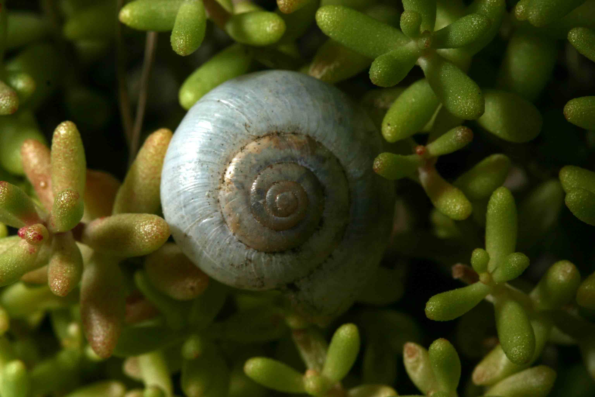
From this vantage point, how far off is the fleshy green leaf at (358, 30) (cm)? Roughly 6.3cm
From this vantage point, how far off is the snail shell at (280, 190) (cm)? Roughly 6.4cm
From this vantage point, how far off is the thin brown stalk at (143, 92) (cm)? Roughly 7.7cm
